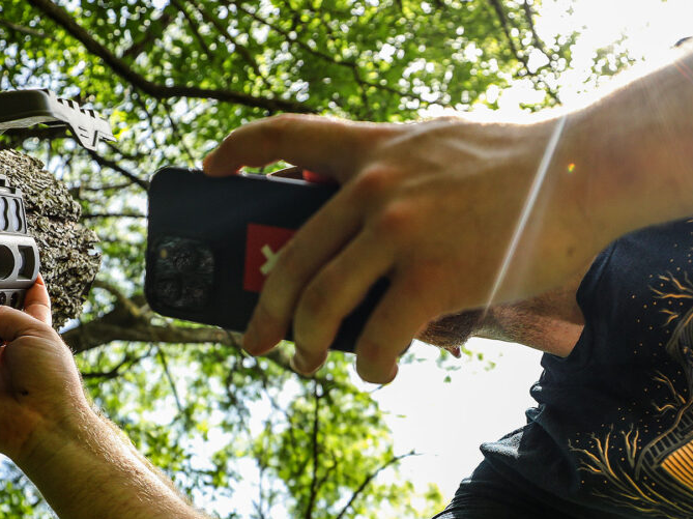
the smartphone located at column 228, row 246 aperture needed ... 7.6 centimeters.
